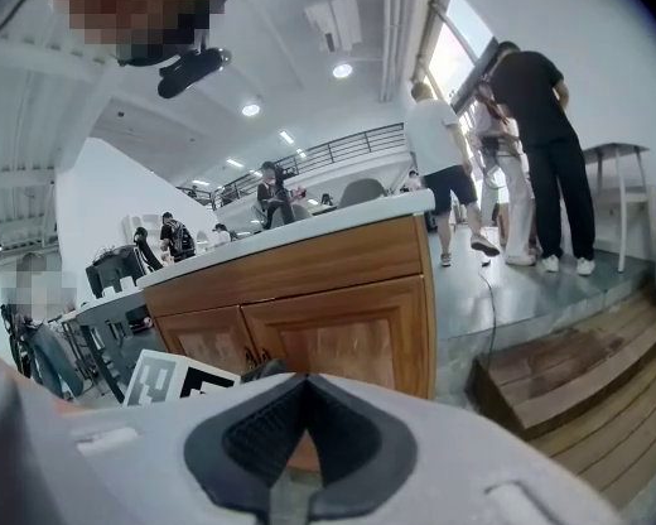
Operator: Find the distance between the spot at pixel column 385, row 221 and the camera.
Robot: Approx. 233 millimetres
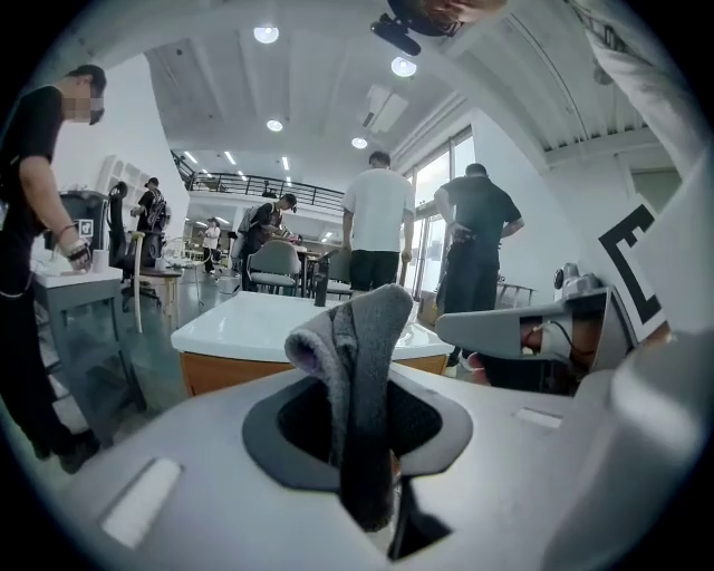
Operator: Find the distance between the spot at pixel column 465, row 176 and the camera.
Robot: Approx. 1010 millimetres
